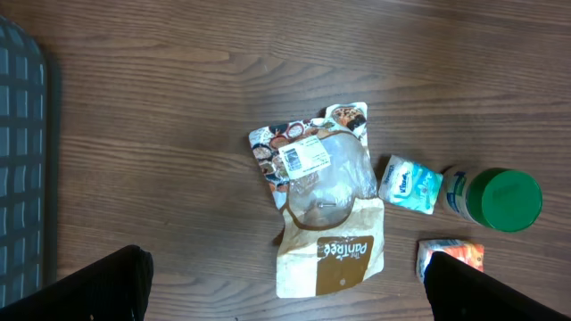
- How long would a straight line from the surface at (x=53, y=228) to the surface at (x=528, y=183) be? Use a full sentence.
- A straight line from the surface at (x=53, y=228) to the surface at (x=528, y=183) would be 53.8cm long.
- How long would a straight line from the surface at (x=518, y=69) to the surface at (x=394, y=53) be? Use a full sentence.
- A straight line from the surface at (x=518, y=69) to the surface at (x=394, y=53) would be 16.7cm long.
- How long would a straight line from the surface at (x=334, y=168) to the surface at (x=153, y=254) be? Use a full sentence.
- A straight line from the surface at (x=334, y=168) to the surface at (x=153, y=254) would be 25.0cm long.
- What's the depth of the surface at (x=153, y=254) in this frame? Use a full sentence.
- Seen from the camera, the surface at (x=153, y=254) lies at a depth of 36.4cm.
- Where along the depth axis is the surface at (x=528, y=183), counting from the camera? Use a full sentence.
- The z-distance from the camera to the surface at (x=528, y=183) is 29.4cm.
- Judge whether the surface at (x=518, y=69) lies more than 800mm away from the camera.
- no
